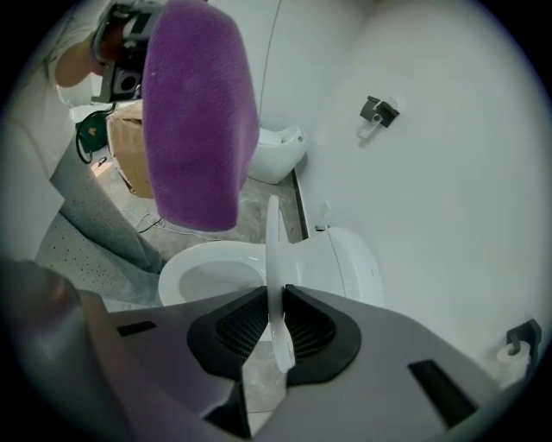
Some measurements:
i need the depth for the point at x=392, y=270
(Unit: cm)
41.2

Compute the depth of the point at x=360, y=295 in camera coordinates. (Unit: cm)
28.4

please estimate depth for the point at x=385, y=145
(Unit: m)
0.480

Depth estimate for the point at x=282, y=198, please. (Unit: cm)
132.3

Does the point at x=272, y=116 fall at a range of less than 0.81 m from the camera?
No

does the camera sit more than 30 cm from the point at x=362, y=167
Yes

